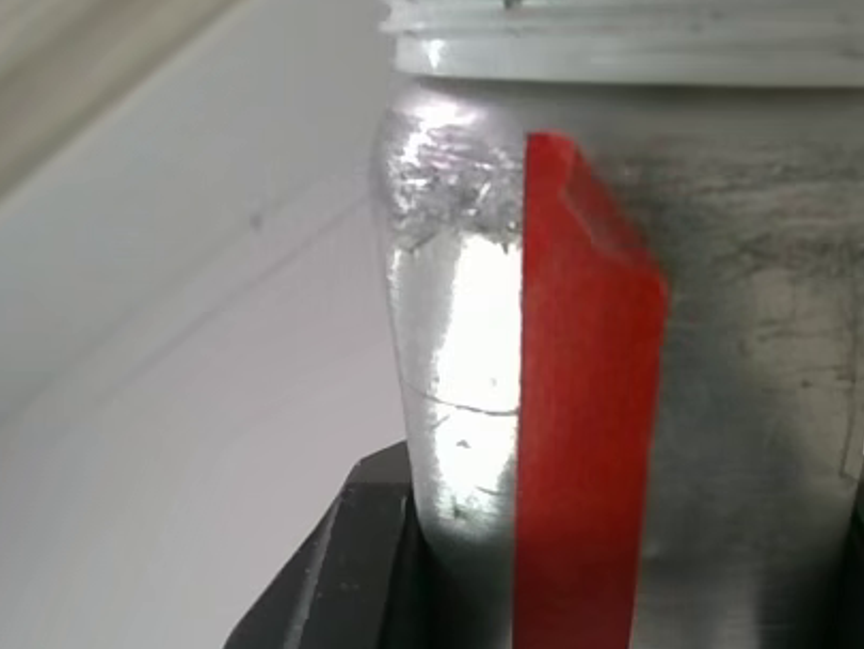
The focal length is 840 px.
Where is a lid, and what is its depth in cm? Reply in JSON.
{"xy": [700, 20], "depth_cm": 5.5}
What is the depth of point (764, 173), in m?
0.057
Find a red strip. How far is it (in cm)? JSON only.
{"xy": [596, 297], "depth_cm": 5.8}
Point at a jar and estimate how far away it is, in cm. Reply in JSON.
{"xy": [705, 84], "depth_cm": 5.7}
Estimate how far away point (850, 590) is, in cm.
7.3
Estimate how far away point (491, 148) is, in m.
0.058
